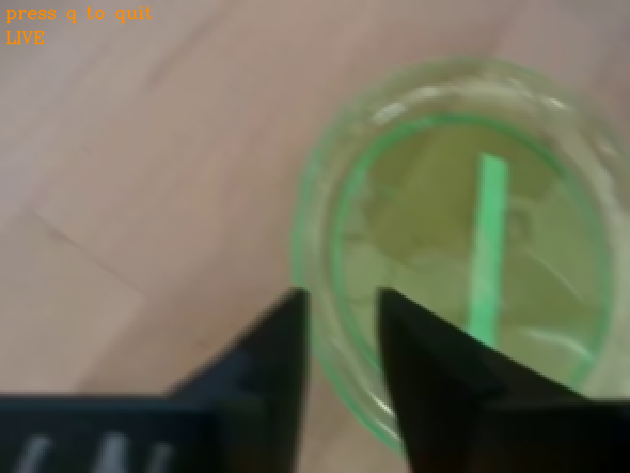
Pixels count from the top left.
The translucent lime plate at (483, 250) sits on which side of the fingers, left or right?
Right!

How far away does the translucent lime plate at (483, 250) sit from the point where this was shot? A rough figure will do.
The translucent lime plate at (483, 250) sits about 166 millimetres away.

